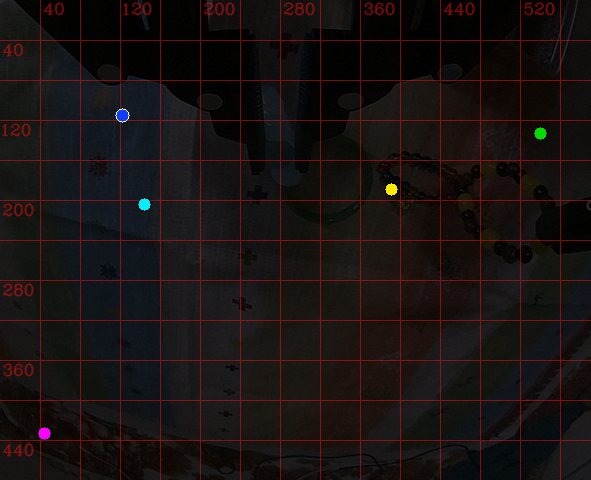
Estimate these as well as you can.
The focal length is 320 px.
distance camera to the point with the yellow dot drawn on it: 25 cm.
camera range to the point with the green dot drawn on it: 20 cm.
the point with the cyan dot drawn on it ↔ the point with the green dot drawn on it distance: 35 cm.
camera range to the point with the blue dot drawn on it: 21 cm.
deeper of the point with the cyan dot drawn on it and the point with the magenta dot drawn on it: The point with the magenta dot drawn on it.
